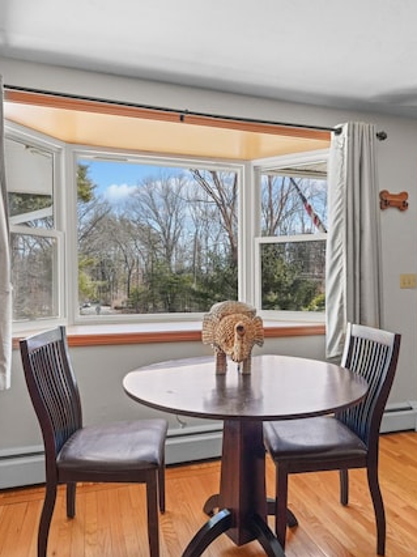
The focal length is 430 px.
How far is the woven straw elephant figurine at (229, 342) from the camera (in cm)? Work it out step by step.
Edges: (223, 301), (223, 374)
True size ≈ 31.3 cm
Size in the image = 374 - 301 = 73 px
Distance = focal length · true size / size in the image = 430 · 31.3 / 73 = 184.4 cm
